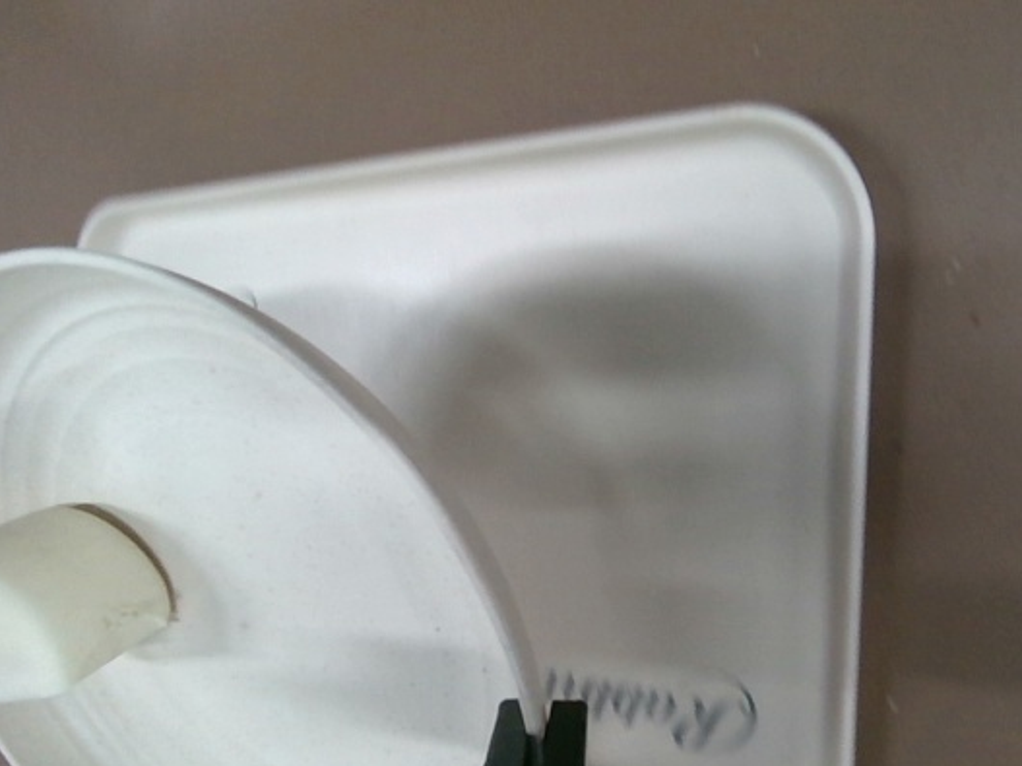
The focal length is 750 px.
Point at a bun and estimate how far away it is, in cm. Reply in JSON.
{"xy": [57, 604], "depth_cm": 17.8}
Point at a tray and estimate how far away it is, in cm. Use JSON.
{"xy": [743, 388], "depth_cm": 20.8}
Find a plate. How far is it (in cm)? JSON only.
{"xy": [297, 582], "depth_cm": 18.9}
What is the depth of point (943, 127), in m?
0.18
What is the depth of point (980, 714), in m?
0.20
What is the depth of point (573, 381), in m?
0.23
